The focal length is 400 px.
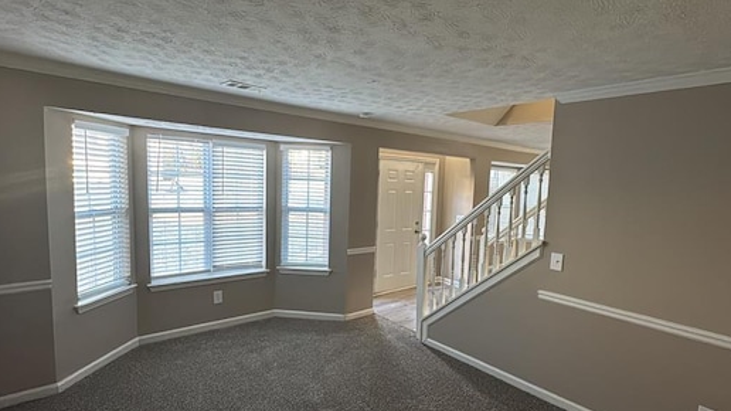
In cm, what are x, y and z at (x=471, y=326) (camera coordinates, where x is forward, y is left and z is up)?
(336, -91, -104)

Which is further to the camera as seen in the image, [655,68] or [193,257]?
[193,257]

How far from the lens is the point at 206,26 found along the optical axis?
183 centimetres

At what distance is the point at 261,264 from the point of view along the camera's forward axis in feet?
14.2

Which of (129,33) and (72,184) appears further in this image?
(72,184)

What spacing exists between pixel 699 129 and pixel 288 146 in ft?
11.0

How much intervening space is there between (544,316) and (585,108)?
149 centimetres

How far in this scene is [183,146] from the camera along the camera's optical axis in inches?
146

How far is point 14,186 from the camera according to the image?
8.37 ft

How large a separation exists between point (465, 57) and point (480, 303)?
2.04 m

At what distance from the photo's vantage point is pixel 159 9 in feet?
5.46

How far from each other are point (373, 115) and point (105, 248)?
2.57 m

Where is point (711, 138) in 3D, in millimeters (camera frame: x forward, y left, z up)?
(2128, -1888, 365)

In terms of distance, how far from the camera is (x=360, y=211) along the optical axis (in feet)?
14.2

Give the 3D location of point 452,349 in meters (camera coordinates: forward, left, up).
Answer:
(3.53, -0.79, -1.30)

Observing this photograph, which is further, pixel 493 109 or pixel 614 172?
pixel 493 109

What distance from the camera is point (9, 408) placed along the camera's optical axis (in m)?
2.58

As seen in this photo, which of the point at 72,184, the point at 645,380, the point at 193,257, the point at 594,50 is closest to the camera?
the point at 594,50

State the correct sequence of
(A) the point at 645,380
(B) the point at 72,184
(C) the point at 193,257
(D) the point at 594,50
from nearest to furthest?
(D) the point at 594,50
(A) the point at 645,380
(B) the point at 72,184
(C) the point at 193,257

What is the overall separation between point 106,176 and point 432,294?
2.93 metres

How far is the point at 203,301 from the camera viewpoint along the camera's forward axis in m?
3.91

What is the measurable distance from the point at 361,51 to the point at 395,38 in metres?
0.26

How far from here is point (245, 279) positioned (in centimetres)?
417
